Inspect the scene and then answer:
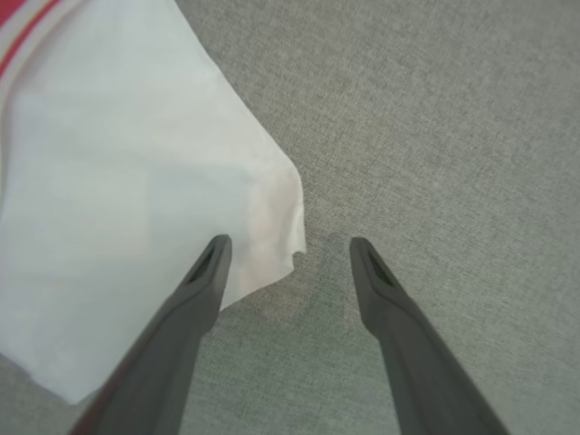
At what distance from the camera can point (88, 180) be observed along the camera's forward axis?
0.101 m

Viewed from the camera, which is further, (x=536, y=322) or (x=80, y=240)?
(x=536, y=322)

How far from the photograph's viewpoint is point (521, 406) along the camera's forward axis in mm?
152

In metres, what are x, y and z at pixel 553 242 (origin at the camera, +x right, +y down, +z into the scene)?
(0.128, 0.012, 0.145)

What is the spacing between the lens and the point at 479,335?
14.0 cm

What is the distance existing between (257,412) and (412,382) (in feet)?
0.289

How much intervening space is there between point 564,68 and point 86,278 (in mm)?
230

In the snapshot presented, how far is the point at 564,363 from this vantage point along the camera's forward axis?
0.156 metres

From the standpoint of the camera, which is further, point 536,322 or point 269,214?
point 536,322

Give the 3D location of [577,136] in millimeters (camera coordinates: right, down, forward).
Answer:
(140, -39, 144)

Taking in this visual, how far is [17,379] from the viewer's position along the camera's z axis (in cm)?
10.5

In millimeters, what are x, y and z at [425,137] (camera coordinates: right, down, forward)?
(57, -33, 126)

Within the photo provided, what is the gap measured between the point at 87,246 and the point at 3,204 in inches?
1.25

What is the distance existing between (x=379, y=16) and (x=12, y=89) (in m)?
0.138

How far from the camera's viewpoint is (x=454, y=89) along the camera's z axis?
127 millimetres

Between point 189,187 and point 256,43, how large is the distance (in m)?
0.059

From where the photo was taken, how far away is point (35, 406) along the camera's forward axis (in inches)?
4.25

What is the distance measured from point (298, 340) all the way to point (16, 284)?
10.8cm

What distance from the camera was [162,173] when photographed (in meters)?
0.105

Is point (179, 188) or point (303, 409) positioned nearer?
point (179, 188)

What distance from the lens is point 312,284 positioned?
0.121 meters
